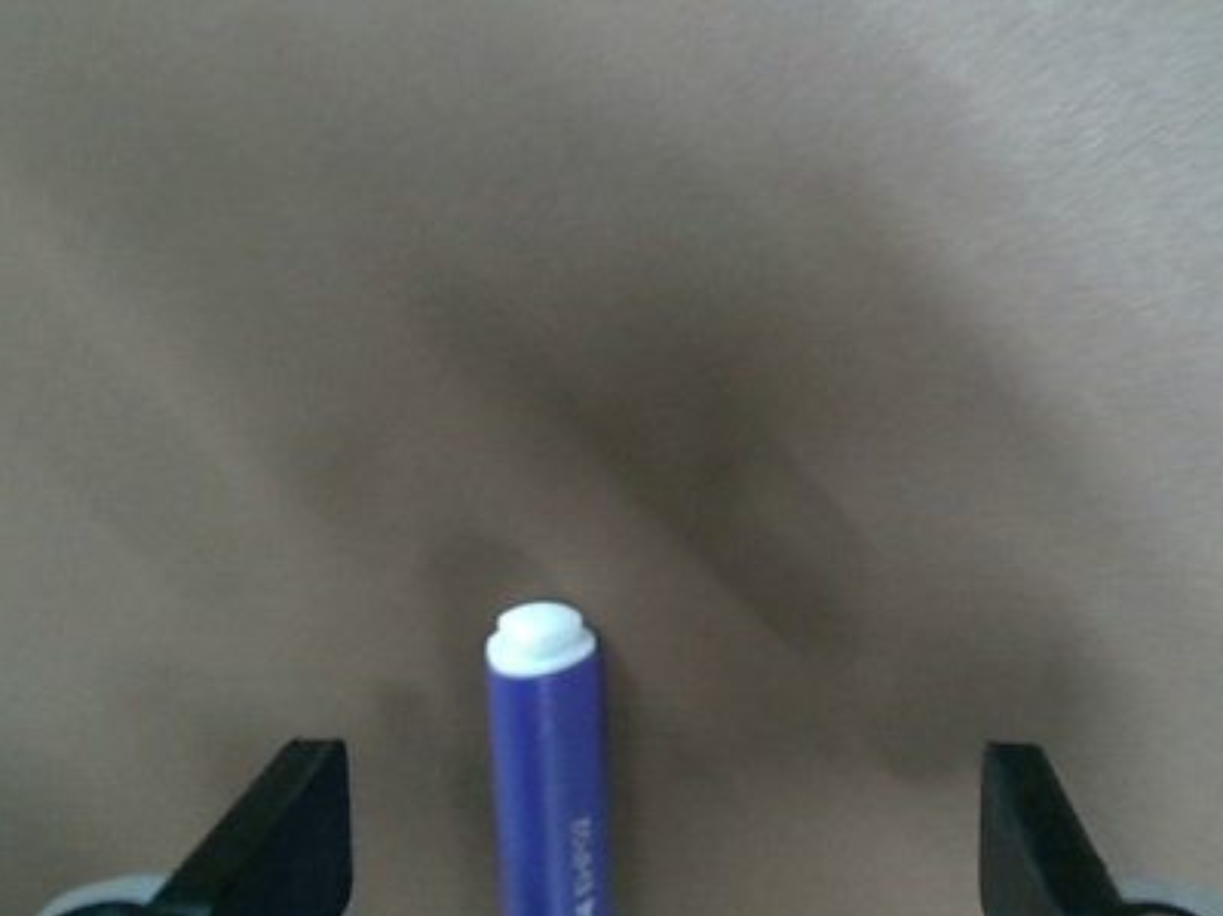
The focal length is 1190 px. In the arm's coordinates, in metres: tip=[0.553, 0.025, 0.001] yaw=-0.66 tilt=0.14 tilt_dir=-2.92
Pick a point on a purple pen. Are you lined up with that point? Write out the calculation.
Purple pen: pixel (550, 825)
Going straight down, the gripper lands at: (673, 748)
Error right in the picture ≈ -0.017 m
Error up in the picture ≈ -0.008 m
Picture right, in the arm's axes = (cos(yaw), sin(yaw)) = (cos(-0.66), sin(-0.66)) = (0.790, -0.613)
Picture up, in the arm's axes = (-sin(yaw), cos(yaw)) = (0.613, 0.790)
Move = error right * picture right + error up * picture up = -0.017 * (0.790, -0.613) + (-0.008) * (0.613, 0.790) = (-0.018, 0.004) m
Target = tip + move = (0.553, 0.025) + (-0.018, 0.004) = (0.535, 0.029) m
Length of the move = sqrt((-0.018)^2 + 0.004^2) = 0.018 m
Lined up (within 0.02 m)? 0.018 < 0.02, so yes
